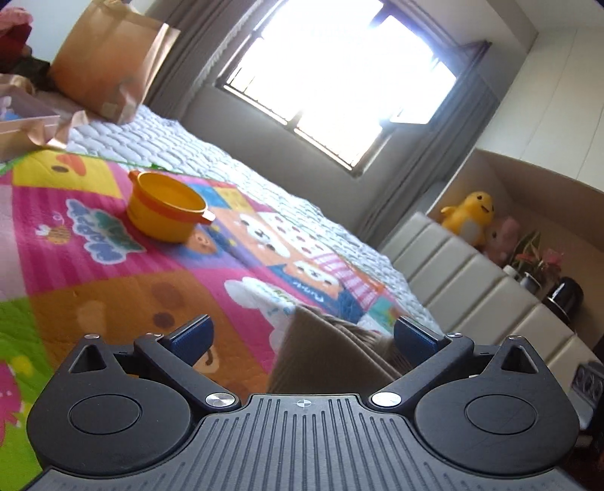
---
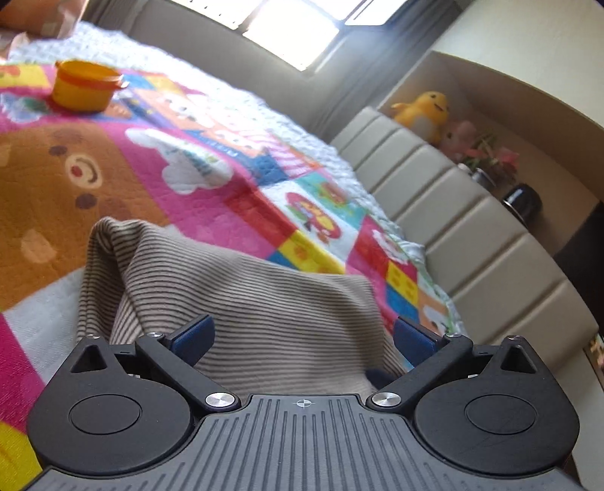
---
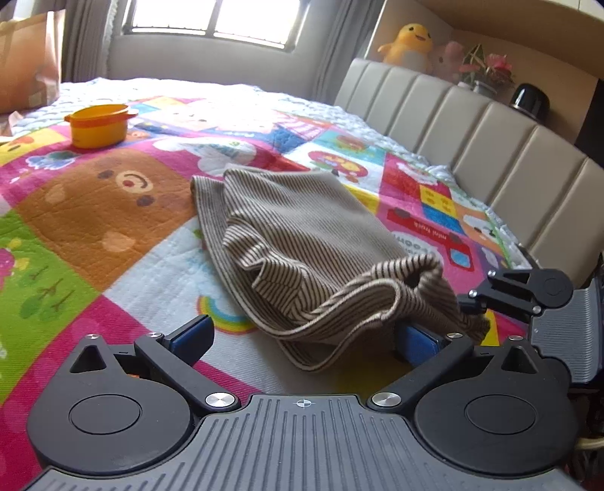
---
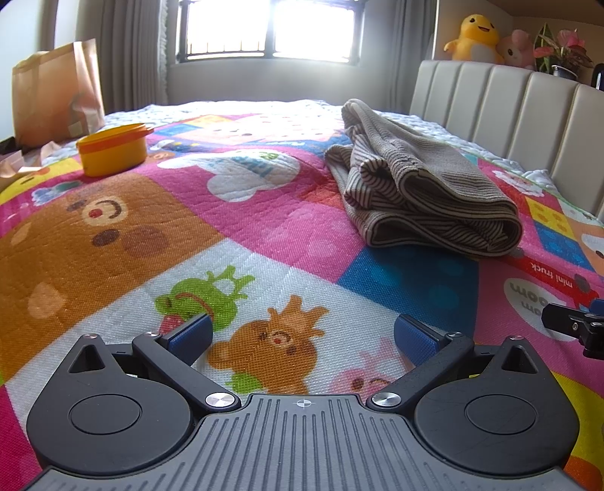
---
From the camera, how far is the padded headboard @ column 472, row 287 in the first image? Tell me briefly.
Maybe 0.95 meters.
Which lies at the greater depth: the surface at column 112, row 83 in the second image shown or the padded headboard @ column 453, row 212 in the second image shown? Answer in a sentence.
My answer is the padded headboard @ column 453, row 212 in the second image shown.
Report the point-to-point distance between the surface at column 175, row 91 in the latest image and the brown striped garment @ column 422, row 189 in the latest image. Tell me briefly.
Somewhere around 2.20 meters.
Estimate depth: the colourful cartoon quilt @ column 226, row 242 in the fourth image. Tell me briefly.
Approximately 0.21 meters.
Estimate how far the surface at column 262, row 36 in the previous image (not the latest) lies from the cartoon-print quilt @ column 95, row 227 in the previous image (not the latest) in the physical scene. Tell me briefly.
2.33 meters
